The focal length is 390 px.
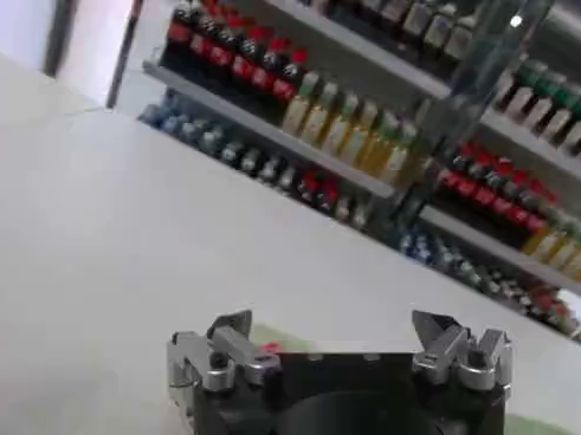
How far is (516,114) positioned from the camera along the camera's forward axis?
1222 millimetres

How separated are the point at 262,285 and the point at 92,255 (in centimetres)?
14.8

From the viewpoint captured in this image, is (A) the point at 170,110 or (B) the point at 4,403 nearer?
(B) the point at 4,403

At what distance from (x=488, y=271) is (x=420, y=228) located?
320 millimetres

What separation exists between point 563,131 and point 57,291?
146.3 cm

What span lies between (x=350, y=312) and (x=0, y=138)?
0.39 meters

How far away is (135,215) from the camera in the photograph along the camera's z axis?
0.39m

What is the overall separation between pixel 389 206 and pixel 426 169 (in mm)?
182

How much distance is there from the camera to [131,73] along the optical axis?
5.632 ft

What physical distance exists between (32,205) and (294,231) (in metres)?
0.28

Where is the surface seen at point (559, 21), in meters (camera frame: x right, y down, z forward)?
(0.816, -0.595, 1.140)

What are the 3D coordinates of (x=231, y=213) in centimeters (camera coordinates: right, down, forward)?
(-7.1, -0.5, 47.8)

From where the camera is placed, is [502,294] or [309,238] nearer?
[309,238]

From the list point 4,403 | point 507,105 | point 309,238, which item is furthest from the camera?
point 507,105

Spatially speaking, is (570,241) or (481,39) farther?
(570,241)

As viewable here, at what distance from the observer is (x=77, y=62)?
1.87m

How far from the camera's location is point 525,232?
1.33 meters

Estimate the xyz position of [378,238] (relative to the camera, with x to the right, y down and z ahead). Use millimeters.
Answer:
(291, 69, 1282)

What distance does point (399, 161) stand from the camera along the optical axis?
4.169 feet

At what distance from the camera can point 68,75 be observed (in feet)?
6.21

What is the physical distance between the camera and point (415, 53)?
1216 mm

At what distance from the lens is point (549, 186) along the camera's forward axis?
156.0cm

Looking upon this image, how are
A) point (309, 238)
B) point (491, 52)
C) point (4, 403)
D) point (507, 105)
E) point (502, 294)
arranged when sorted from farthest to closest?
point (502, 294)
point (507, 105)
point (491, 52)
point (309, 238)
point (4, 403)
